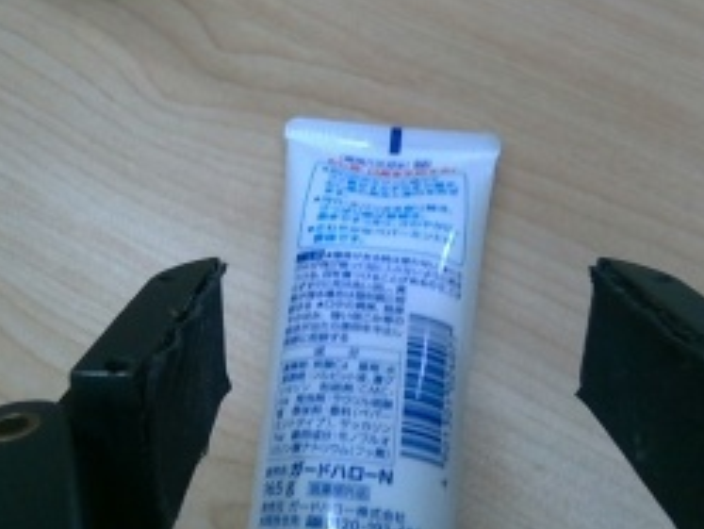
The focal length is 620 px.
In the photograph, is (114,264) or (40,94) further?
(40,94)

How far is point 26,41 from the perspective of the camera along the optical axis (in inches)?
8.15

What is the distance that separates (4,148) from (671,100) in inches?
8.18

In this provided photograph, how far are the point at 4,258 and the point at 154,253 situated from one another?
43 mm

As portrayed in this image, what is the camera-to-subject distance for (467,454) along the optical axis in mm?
150

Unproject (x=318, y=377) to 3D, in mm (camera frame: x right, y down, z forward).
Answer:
(-7, 23, 127)

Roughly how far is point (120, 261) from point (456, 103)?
0.111 m

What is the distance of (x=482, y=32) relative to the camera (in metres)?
0.202

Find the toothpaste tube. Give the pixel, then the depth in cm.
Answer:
[377,374], 12.7 cm

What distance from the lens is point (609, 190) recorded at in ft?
0.584

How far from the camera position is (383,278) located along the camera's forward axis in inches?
5.57

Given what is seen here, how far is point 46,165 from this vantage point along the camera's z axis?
0.612 feet

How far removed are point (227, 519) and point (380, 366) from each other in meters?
0.056

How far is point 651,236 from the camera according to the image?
0.172 m

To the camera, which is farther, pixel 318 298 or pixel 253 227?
pixel 253 227

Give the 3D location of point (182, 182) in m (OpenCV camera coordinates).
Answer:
(-0.050, -0.024, 0.183)

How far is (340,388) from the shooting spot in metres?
0.125

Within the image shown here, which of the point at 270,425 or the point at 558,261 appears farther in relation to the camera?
the point at 558,261
